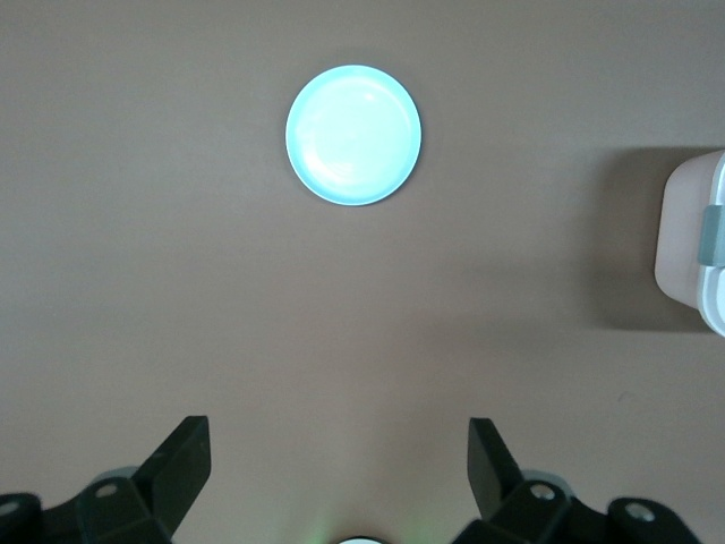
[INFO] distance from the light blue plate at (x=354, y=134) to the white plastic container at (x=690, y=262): 45.3 centimeters
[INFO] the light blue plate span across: 18.6 centimeters
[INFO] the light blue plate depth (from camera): 61.0 centimeters
